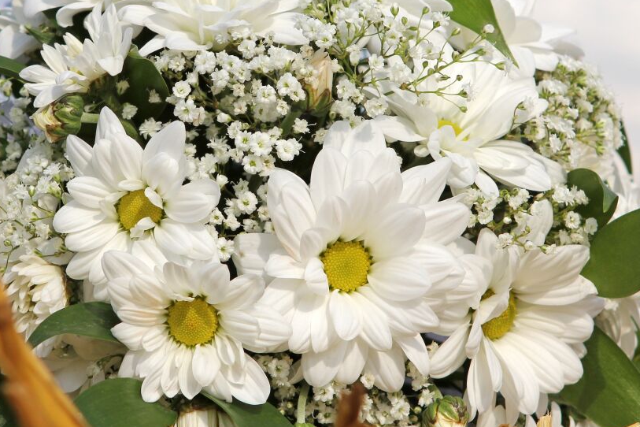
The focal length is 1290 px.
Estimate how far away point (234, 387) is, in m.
0.324
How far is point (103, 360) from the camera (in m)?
0.349
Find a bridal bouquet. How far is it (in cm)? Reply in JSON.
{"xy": [231, 188], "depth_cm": 35.1}
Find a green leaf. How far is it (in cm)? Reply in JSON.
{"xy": [106, 420], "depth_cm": 31.7}
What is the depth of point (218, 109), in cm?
34.4
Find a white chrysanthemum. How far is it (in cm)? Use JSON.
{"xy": [356, 258], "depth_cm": 32.9}
